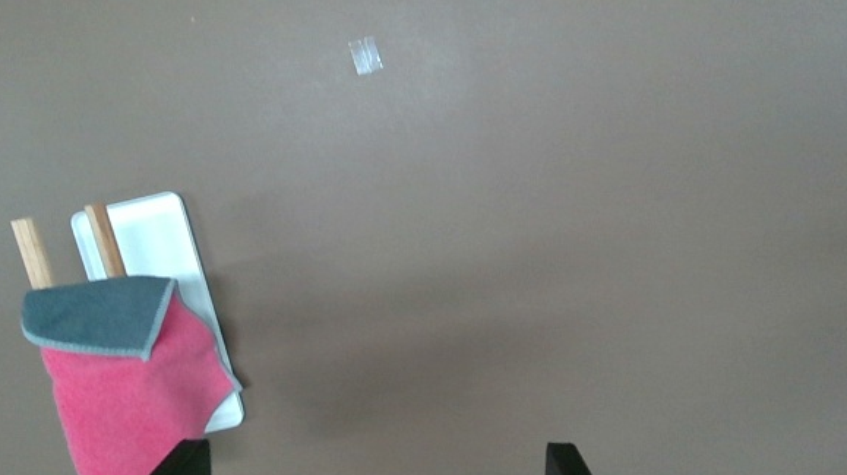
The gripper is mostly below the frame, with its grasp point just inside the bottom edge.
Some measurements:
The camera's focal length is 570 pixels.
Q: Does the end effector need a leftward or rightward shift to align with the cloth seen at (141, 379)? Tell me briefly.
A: Left for the cloth seen at (141, 379).
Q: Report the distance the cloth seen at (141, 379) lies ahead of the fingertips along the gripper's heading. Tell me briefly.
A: 279 millimeters ahead.
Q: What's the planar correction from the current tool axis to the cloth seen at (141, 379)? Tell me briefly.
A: Go 210 millimeters left and 75 millimeters down.
